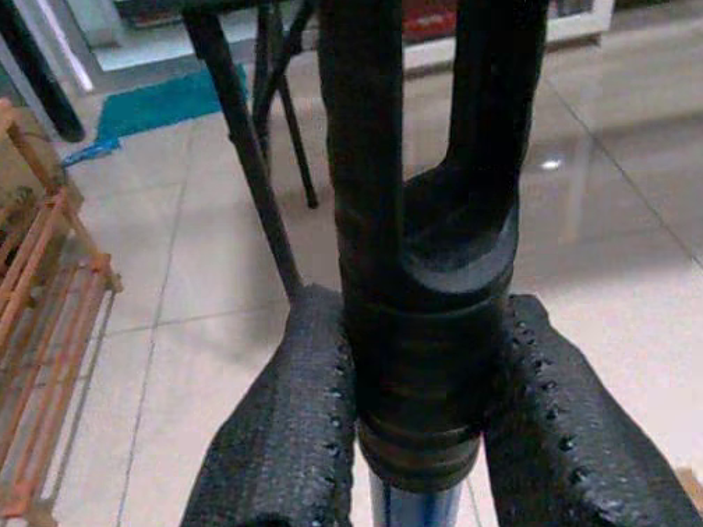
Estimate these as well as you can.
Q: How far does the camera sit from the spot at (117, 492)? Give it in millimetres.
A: 927 mm.
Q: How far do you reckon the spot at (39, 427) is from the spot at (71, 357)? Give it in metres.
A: They're about 0.153 m apart.
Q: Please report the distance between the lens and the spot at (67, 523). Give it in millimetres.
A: Depth: 905 mm.
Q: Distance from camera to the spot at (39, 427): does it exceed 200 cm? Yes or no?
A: No.
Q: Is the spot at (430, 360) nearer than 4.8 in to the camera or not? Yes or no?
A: Yes.
